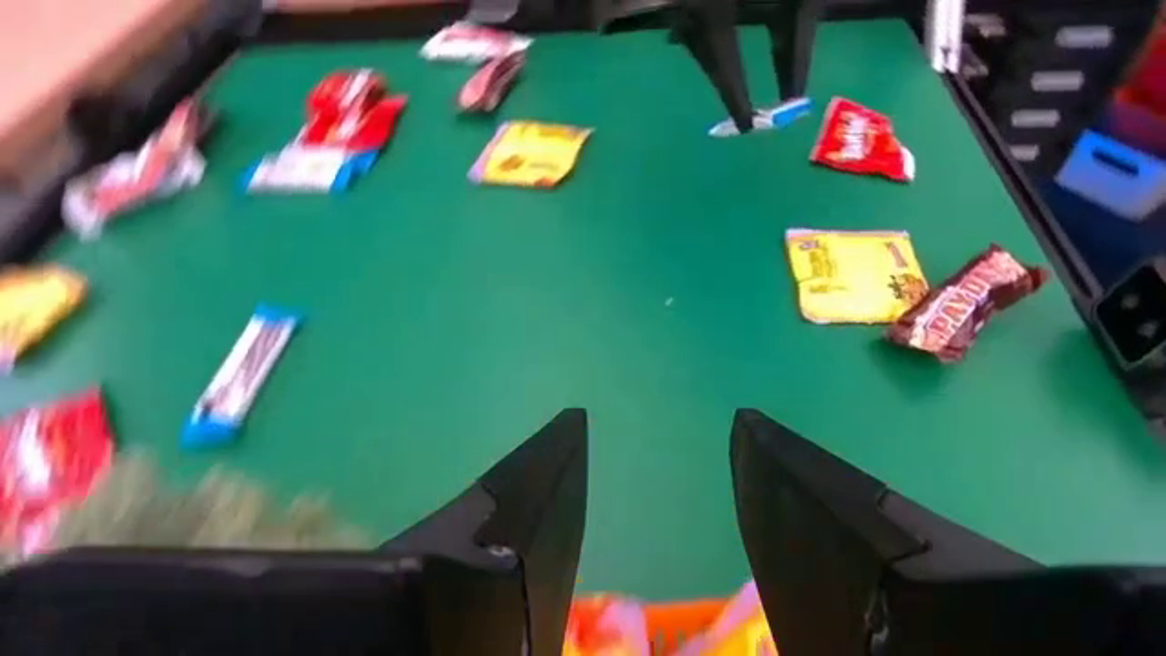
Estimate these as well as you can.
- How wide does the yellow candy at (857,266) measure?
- 0.075 m.
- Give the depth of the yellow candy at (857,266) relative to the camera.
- 0.362 m.
